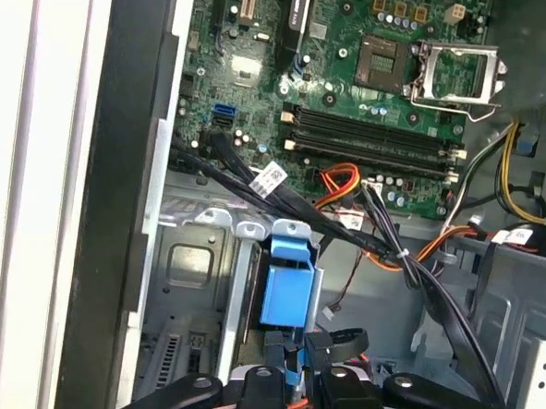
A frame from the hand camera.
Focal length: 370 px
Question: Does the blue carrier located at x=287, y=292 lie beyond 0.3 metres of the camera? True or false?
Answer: false

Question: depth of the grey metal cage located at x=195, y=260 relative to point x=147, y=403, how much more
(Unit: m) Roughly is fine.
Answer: 0.21 metres

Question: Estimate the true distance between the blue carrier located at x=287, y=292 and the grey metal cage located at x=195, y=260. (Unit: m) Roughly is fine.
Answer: 0.16 metres

